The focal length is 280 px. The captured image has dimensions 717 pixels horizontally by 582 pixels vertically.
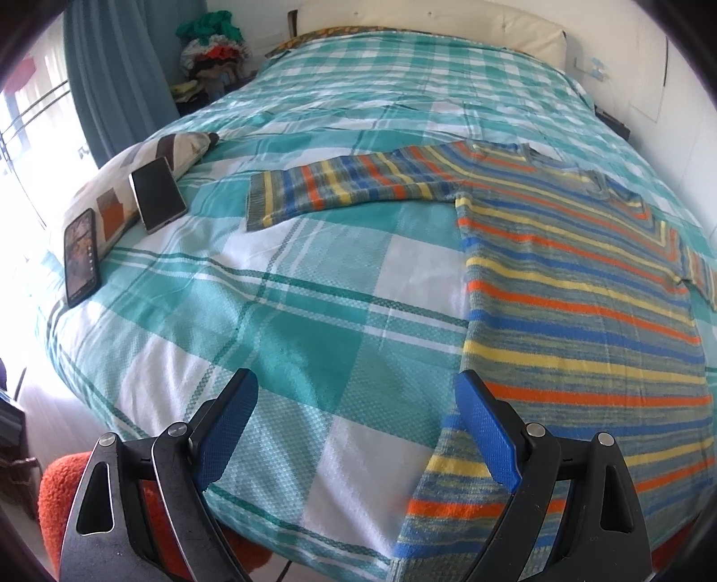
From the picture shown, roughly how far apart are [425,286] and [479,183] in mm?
178

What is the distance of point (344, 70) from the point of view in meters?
0.936

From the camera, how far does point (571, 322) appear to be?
0.566ft

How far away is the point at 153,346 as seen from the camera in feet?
0.593

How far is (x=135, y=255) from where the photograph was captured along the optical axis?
0.281 meters

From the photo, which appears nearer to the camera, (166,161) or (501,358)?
(501,358)

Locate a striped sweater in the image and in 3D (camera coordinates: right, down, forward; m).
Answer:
(582,314), at (0.193, 0.015, 0.175)

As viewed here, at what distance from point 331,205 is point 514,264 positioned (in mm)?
188

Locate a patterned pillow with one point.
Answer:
(115, 183)

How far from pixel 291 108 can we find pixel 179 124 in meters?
0.545

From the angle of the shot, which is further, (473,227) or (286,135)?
(286,135)

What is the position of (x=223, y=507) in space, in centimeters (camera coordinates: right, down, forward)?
(-8.1, 13.0, 11.8)

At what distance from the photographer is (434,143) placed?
1.181 feet

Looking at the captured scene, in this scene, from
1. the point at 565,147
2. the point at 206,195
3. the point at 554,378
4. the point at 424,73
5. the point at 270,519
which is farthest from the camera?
the point at 424,73

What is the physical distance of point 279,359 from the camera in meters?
0.175

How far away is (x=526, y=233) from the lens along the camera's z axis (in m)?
0.236

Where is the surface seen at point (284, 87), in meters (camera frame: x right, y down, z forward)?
(-0.277, -0.824, 0.838)

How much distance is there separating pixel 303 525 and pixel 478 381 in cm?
12.2

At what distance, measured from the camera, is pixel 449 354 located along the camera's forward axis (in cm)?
17.7
